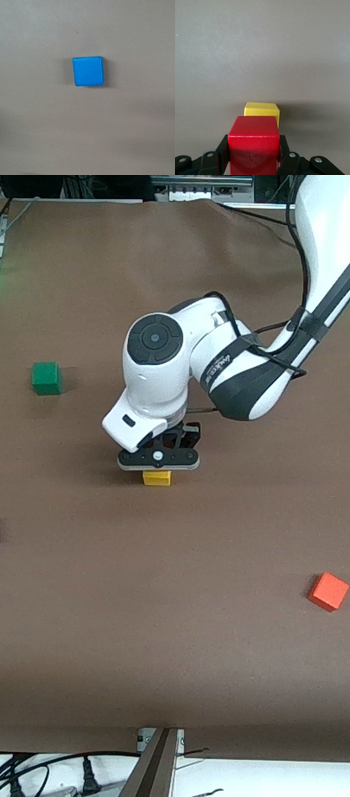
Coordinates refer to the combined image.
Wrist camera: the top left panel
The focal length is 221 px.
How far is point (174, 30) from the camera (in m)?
0.41
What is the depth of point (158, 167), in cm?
49.4
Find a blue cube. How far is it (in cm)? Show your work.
Pixel: (88, 71)
Endpoints: (87, 56), (89, 86)
Span in pixels = √((89 − 87)² + (86 − 56)²) = 30 px
Physical span ≈ 5.1 cm
Distance from the camera = focal length × physical span / span in pixels = 221 × 5.1 / 30 = 37.6 cm
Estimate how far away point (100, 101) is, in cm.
45.0
